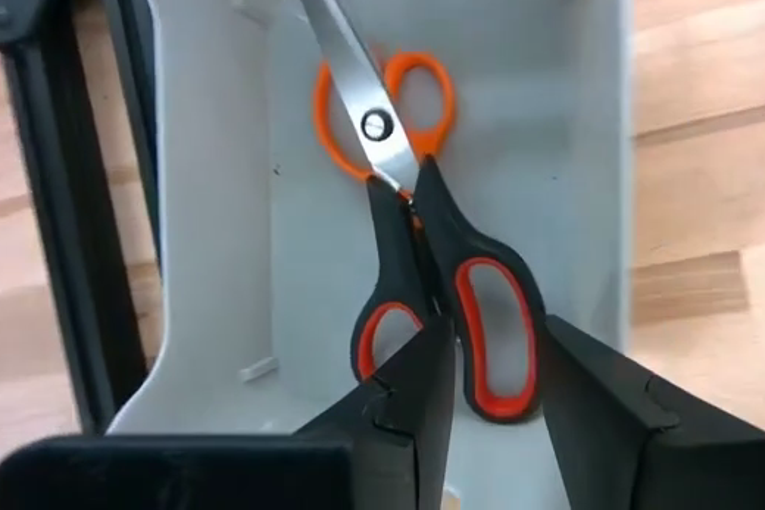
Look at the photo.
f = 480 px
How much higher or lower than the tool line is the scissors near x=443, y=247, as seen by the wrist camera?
3 millimeters up
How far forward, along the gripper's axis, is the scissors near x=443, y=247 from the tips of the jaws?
50 millimeters
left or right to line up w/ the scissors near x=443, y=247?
left
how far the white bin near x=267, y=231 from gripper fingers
131 millimeters
